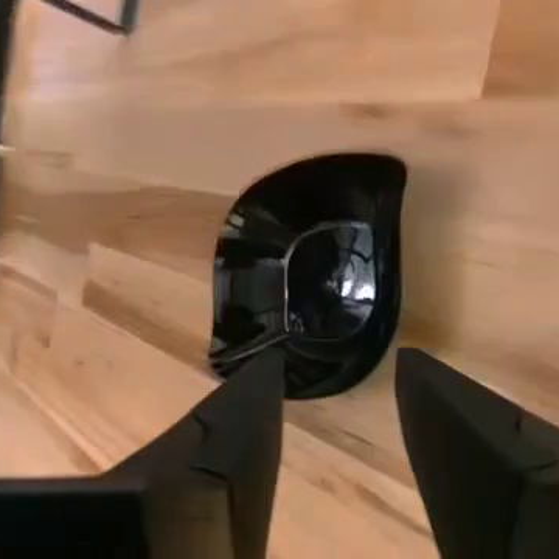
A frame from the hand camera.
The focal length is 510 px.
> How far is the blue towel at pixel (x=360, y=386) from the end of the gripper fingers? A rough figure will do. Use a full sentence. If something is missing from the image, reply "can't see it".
can't see it
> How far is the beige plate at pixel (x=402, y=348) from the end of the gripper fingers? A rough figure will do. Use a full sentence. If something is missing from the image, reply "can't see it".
can't see it
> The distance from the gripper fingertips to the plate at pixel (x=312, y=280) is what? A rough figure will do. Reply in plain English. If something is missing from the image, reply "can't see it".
Straight-line range from the fingertips to the plate at pixel (x=312, y=280): 7 cm.
